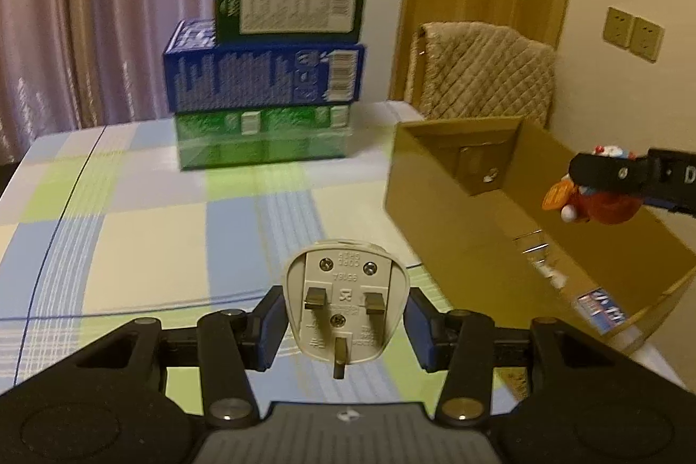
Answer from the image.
**Check whether the white plug measures more than 6 centimeters from side to side. True or false?**
False.

**What's the camera's distance to the white plug? I need it in centimetres. Number only.**
13.5

**Could you estimate how far the cardboard box near (208, 75) is from the camera? I need it in centimetres. Number only.**
48.9

